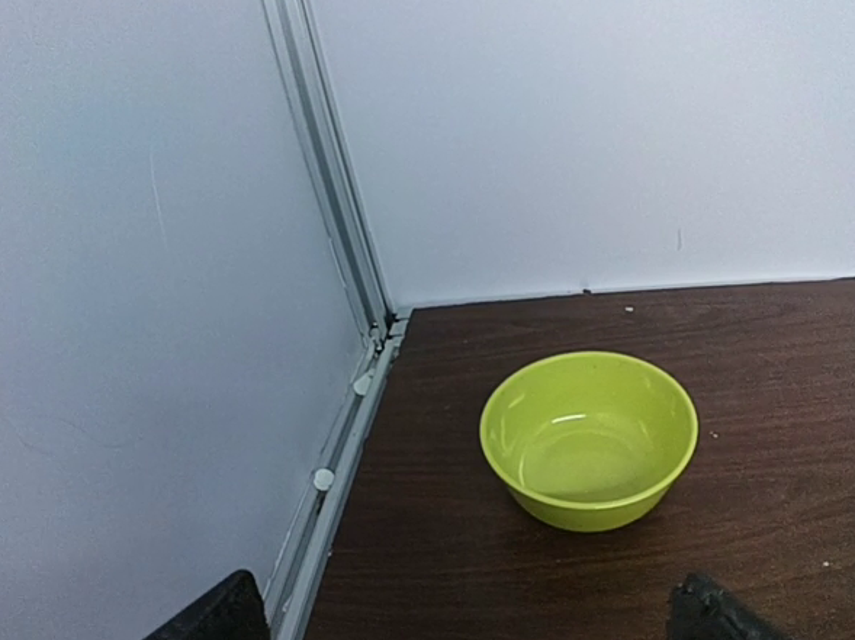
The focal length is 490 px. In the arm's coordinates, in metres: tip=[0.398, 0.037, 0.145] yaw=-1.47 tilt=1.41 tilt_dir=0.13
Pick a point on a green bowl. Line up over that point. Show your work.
Green bowl: at (590, 433)
Spot straight below the gripper: below the image
Error right in the image ≈ 0.055 m
Error up in the image ≈ 0.162 m
Image right, in the arm's axes = (cos(yaw), sin(yaw)) = (cos(-1.47), sin(-1.47)) = (0.101, -0.995)
Image up, in the arm's axes = (-sin(yaw), cos(yaw)) = (0.995, 0.101)
Move = error right × image right + error up × image up = 0.055 × (0.101, -0.995) + 0.162 × (0.995, 0.101) = (0.167, -0.038) m
New position = tip + move = (0.398, 0.037) + (0.167, -0.038) = (0.565, -0.001) m
Distance to move = √(0.167² + (-0.038)²) = 0.171 m
Lined up to begin with (within 0.02 m)? 0.171 ≥ 0.02, so no
